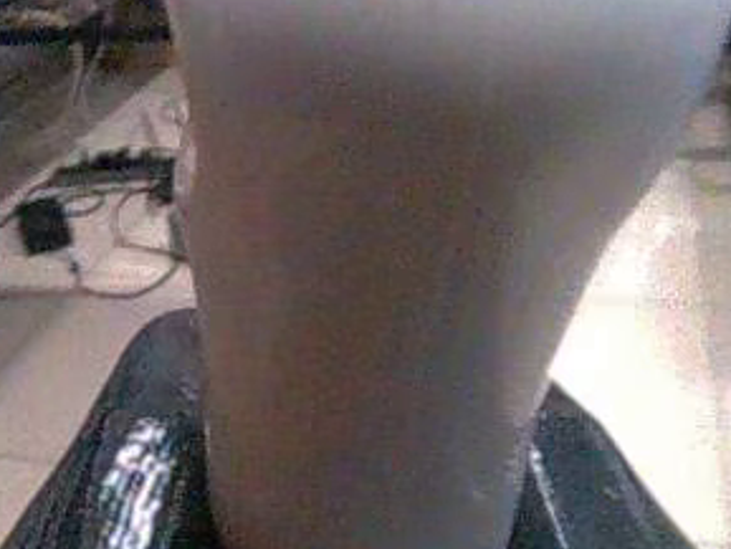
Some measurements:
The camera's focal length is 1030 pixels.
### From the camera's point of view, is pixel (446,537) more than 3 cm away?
Yes

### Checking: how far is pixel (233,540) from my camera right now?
6.3 cm

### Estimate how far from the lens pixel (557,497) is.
7.2 cm

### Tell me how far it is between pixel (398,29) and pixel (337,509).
2.6 cm

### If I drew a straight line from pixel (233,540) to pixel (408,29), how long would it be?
3.2 cm

